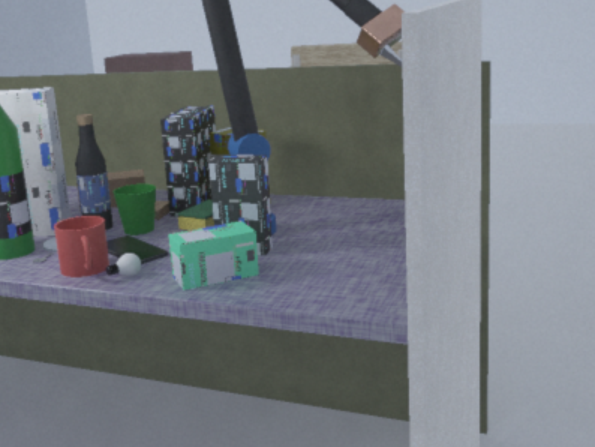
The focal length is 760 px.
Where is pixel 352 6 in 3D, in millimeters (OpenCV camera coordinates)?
(108, -421, 1476)

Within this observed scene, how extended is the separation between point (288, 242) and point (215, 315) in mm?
285

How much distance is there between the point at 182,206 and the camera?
1.554 metres

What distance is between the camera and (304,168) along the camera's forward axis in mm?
1818

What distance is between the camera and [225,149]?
1.561m

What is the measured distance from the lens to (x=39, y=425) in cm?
196.3

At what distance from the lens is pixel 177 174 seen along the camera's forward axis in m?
1.534

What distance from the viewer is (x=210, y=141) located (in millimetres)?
1581

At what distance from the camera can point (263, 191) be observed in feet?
4.207

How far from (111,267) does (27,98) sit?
1.362 ft

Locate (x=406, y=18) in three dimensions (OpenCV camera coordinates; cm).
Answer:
(12.8, -24.0, 89.9)

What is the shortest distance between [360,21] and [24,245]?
2.516 ft

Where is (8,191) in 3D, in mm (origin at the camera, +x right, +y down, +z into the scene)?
(-517, -57, 1324)

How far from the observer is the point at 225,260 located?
3.911ft

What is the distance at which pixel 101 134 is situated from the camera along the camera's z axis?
6.503ft
